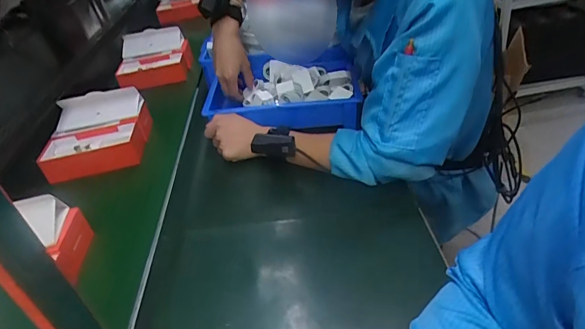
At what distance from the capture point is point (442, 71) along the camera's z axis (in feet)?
1.876

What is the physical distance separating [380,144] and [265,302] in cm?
28.7

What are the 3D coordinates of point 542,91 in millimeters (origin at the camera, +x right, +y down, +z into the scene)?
(1347, -394, 2207)

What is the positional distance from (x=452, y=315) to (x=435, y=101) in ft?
1.080

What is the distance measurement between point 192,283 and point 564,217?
423mm

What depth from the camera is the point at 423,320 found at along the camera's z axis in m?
0.379

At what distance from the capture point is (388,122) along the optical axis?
2.000ft

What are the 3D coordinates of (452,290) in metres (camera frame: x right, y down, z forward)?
(0.154, 0.120, 0.393)

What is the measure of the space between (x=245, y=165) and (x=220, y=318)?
0.319 metres

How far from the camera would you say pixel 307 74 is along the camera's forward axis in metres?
0.870

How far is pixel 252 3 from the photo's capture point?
1057 mm

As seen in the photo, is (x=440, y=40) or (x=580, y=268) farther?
(x=440, y=40)

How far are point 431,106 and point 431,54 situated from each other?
7.5cm

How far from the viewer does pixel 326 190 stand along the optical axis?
68.2 cm

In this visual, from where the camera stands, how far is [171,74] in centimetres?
111.1

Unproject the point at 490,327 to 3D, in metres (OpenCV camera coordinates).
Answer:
(0.165, 0.136, 0.342)

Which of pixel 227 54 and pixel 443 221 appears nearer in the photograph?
pixel 227 54

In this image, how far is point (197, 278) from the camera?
53.9 cm

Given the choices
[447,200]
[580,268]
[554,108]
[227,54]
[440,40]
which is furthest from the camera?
[554,108]

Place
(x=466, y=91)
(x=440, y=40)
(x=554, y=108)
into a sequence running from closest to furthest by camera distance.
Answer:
(x=440, y=40), (x=466, y=91), (x=554, y=108)

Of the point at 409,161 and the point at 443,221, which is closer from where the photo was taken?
the point at 409,161

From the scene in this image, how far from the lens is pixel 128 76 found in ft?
3.706

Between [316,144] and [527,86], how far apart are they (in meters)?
1.800
